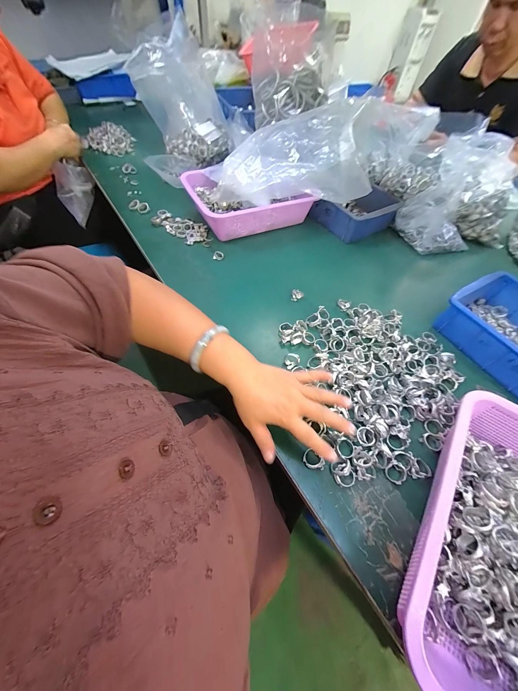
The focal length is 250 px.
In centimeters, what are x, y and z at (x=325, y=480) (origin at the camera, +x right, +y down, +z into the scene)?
(8.6, 17.6, 31.9)

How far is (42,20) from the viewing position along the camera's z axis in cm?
151.8

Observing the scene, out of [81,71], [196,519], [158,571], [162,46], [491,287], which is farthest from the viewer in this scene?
[81,71]

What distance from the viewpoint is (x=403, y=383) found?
39.6 centimetres

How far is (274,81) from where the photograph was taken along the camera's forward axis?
0.624m

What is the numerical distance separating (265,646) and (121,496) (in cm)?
91.4

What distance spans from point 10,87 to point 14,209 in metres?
0.311

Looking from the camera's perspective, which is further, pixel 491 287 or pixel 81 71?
pixel 81 71

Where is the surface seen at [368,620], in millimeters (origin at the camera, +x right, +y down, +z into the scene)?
(349, 872, 779)

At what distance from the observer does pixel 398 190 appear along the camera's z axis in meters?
0.614

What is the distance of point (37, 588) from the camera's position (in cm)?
12.4

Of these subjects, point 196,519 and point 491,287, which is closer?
point 196,519

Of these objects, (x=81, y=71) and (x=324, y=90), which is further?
(x=81, y=71)

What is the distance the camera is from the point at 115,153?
790 millimetres

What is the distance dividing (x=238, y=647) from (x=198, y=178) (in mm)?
770

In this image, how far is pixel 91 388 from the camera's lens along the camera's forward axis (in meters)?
0.198

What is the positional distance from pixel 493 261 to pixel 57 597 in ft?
3.057

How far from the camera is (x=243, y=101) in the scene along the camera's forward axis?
3.437 ft

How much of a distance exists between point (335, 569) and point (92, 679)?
36.26 inches

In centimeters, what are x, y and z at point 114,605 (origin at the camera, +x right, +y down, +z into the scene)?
(-8.1, 14.6, 13.8)

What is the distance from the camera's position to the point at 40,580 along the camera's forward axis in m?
0.126

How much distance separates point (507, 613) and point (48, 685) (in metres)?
0.363

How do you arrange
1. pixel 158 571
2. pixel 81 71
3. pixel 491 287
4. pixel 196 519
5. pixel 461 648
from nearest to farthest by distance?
1. pixel 158 571
2. pixel 196 519
3. pixel 461 648
4. pixel 491 287
5. pixel 81 71
